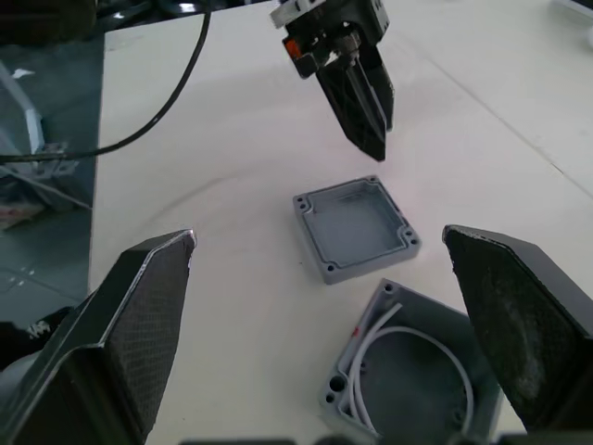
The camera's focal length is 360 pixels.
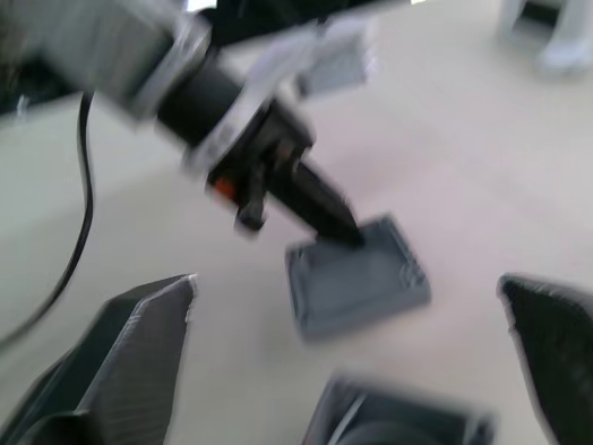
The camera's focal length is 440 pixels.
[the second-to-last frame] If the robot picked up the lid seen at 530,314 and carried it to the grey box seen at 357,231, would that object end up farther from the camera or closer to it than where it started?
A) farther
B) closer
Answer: A
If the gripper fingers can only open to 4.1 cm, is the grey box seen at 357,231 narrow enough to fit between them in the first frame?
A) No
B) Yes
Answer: A
